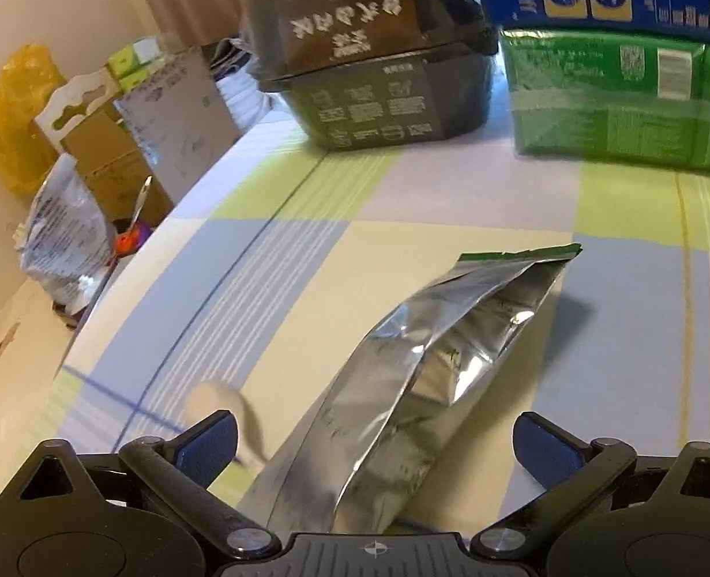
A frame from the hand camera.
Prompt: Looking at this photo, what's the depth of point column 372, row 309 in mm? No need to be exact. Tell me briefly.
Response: Depth: 232 mm.

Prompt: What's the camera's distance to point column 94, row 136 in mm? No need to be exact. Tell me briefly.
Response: It's roughly 850 mm from the lens.

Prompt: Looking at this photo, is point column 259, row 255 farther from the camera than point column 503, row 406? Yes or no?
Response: Yes.

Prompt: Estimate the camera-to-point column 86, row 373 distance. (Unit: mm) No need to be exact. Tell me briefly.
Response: 278 mm from the camera.

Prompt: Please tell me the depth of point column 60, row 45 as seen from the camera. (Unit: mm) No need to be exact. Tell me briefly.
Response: The camera is 1129 mm from point column 60, row 45.

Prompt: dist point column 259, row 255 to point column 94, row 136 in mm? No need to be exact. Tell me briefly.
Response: approx 854 mm

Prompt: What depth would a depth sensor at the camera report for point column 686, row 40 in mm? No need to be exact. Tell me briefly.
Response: Estimated at 165 mm.

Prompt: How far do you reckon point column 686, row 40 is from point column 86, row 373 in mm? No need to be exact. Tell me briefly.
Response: 461 mm or so.

